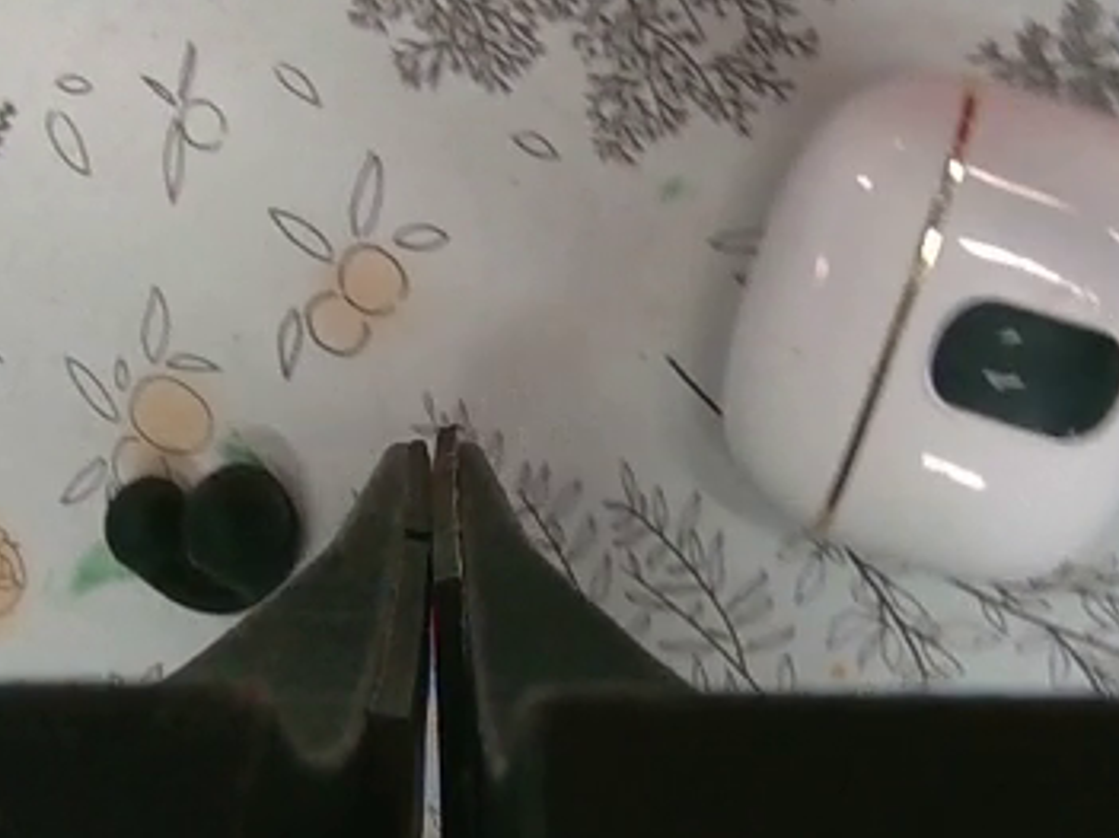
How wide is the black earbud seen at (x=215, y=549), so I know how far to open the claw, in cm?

around 1.9 centimeters

